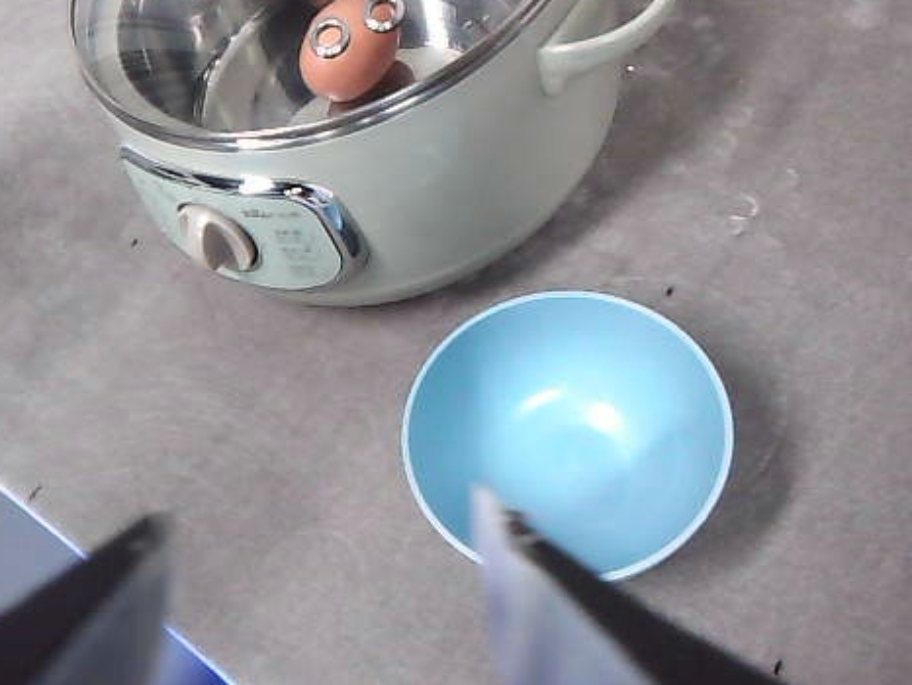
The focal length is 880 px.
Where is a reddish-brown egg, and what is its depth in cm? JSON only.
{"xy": [345, 53], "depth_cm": 42.6}
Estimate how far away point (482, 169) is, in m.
0.36
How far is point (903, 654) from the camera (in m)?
0.31
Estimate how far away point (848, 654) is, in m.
0.32
